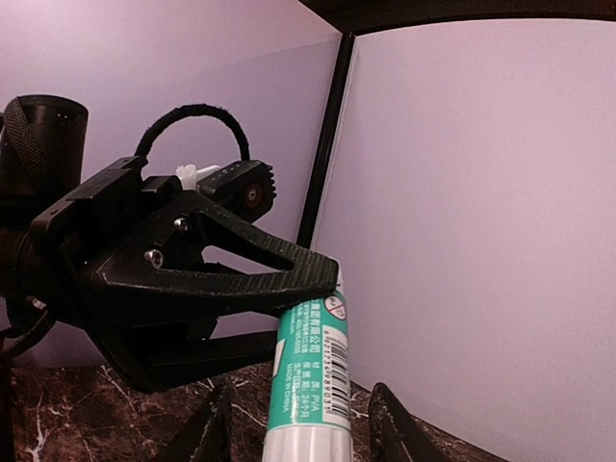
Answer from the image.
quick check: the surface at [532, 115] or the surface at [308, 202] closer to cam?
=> surface at [532, 115]
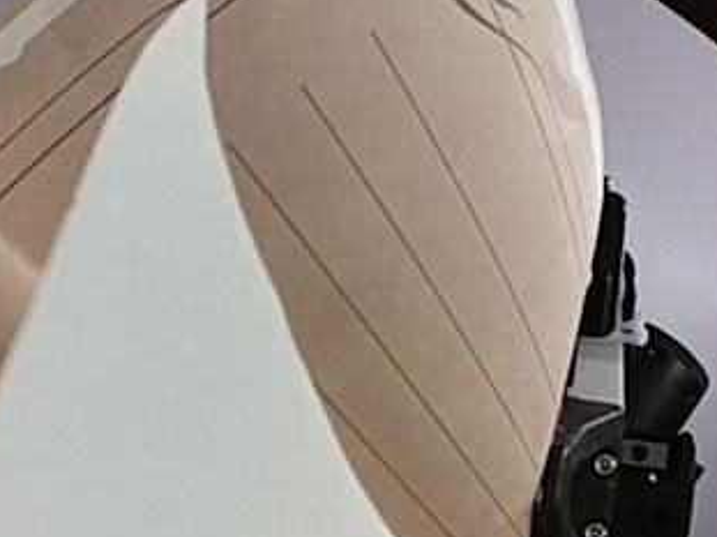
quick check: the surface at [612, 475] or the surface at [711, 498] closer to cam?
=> surface at [612, 475]
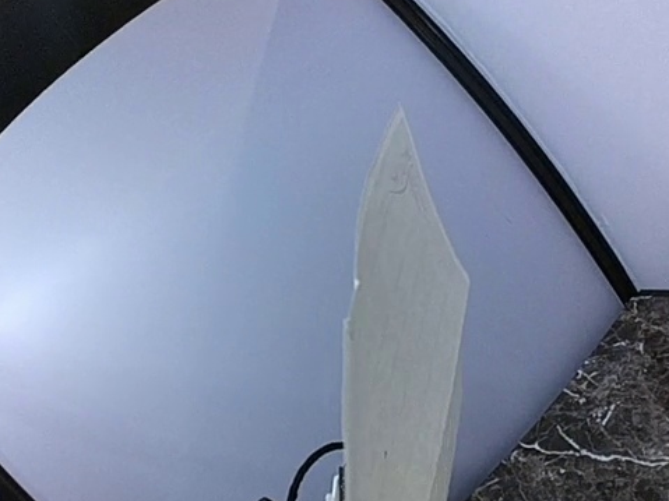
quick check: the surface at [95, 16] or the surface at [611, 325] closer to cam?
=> surface at [611, 325]
